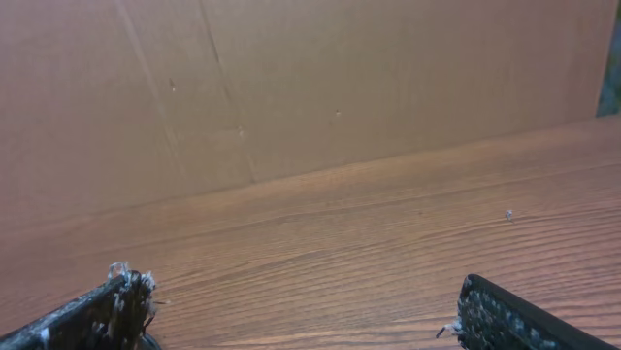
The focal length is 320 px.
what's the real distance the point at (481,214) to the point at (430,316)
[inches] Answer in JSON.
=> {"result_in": 7}
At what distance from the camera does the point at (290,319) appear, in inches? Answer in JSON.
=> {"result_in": 13}
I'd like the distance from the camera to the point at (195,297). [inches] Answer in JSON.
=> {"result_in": 15}
